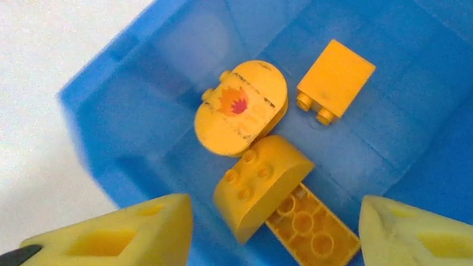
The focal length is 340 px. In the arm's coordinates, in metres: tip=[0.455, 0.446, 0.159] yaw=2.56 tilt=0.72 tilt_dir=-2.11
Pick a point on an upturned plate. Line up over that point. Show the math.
Upturned plate: pixel (312, 236)
Spot straight below the gripper: (283, 194)
Error right in the image ≈ 0.016 m
Error up in the image ≈ -0.022 m
Image right, in the arm's axes = (cos(yaw), sin(yaw)) = (cos(2.56), sin(2.56)) = (-0.836, 0.549)
Image up, in the arm's axes = (-sin(yaw), cos(yaw)) = (-0.549, -0.836)
Move = error right · image right + error up · image up = 0.016 · (-0.836, 0.549) + (-0.022) · (-0.549, -0.836) = (-0.001, 0.027) m
Goal = tip + move = (0.455, 0.446) + (-0.001, 0.027) = (0.454, 0.473) m
Length of the move = √((-0.001)² + 0.027²) = 0.027 m
Lined up already (within 0.02 m)? 0.027 ≥ 0.02, so no
